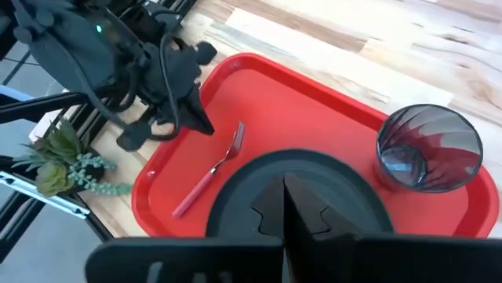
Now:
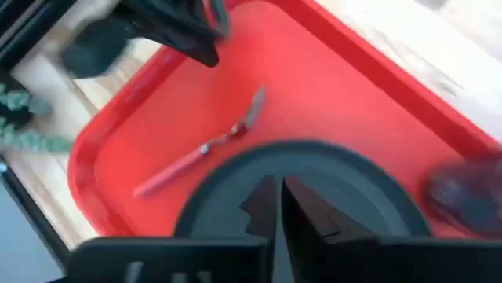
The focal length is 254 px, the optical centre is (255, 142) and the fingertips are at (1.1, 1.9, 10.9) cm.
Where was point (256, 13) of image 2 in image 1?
[238, 80]
